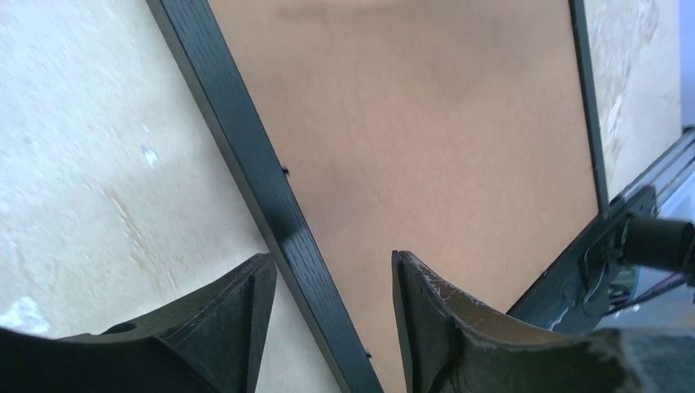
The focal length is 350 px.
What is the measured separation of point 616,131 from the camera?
42.7cm

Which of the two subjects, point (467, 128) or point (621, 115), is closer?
point (467, 128)

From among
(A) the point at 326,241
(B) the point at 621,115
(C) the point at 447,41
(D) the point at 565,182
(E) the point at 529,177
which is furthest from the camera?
(B) the point at 621,115

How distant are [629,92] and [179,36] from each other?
51.2cm

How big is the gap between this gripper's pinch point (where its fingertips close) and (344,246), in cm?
5.9

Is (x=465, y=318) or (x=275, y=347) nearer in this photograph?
(x=465, y=318)

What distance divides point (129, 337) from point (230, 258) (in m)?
0.134

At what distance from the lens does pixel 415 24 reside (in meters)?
0.220

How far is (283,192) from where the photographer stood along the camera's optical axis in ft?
0.592

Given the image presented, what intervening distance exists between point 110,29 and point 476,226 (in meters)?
0.253

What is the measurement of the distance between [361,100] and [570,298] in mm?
345

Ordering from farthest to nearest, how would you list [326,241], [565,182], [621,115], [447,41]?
1. [621,115]
2. [565,182]
3. [447,41]
4. [326,241]

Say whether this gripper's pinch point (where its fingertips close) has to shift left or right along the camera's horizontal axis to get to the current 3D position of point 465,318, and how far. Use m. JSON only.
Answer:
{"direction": "right", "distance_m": 0.033}

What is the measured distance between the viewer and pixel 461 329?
2.68 inches

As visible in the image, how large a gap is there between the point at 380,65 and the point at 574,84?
0.233 metres

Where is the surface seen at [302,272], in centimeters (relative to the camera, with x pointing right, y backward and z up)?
(-2.7, -19.1, -3.9)

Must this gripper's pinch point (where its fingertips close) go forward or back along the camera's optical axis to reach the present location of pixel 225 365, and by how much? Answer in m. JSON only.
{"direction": "back", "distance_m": 0.057}

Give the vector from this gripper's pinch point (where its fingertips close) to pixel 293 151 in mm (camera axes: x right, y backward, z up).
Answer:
(-23, -37, 51)

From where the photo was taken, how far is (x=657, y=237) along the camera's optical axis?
1.295ft

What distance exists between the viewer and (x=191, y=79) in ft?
0.528

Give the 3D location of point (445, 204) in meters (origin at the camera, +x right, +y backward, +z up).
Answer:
(0.066, -0.250, -0.003)

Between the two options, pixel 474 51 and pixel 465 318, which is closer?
pixel 465 318

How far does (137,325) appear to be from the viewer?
7.4 centimetres

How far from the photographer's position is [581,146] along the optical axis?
0.350 m

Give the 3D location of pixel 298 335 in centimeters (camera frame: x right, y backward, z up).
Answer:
(-3.4, -21.9, -8.4)

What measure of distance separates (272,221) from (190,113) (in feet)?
0.221

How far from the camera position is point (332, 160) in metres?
0.198
